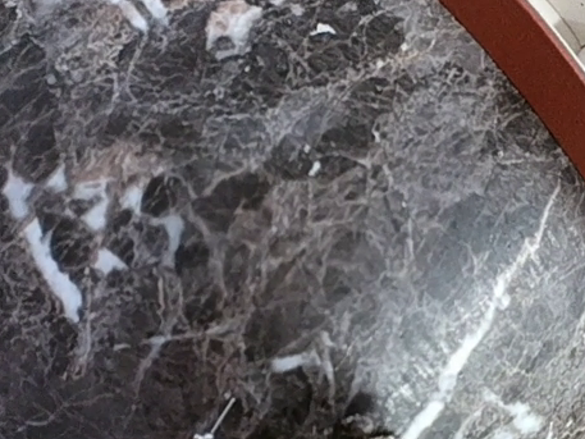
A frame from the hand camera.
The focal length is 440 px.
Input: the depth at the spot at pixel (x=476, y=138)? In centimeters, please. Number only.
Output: 10.7
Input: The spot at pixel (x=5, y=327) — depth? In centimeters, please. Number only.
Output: 9.2
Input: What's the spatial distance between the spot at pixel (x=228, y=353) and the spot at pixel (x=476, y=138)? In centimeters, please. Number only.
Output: 8.2
